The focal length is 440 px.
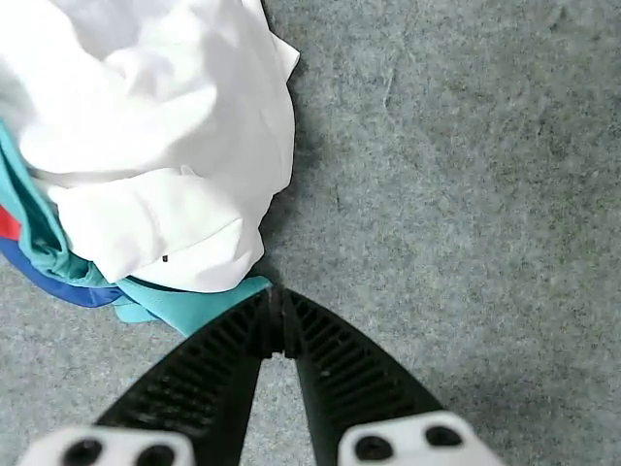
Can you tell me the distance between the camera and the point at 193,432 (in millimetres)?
82

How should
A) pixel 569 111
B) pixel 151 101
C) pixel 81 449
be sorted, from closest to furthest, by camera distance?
pixel 81 449
pixel 151 101
pixel 569 111

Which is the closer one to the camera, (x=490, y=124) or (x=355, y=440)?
(x=355, y=440)

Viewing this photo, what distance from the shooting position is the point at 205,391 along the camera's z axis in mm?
92

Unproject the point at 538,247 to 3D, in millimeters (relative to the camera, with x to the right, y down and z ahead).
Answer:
(145, 10, 266)

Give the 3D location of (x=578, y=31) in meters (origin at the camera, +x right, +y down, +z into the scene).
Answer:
(0.164, -0.116, 0.256)

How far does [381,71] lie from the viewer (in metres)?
0.274

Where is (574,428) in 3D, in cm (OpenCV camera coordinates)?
(17.0, 12.1, 26.9)

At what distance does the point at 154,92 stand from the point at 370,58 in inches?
6.07

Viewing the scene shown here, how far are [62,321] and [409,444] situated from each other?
0.306 m

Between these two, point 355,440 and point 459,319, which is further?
point 459,319

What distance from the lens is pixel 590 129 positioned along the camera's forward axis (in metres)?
0.258

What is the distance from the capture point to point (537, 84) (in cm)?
26.1

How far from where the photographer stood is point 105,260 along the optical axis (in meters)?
0.177

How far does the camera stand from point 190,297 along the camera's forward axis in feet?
0.744

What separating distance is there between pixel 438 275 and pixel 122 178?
7.57 inches

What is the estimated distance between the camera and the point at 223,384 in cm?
9.4

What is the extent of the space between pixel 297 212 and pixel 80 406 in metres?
0.211

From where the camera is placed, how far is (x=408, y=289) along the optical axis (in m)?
0.279

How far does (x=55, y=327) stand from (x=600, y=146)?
374mm

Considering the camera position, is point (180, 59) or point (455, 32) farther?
point (455, 32)

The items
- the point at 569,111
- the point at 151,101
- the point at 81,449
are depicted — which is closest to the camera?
the point at 81,449

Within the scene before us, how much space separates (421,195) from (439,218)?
0.018 meters
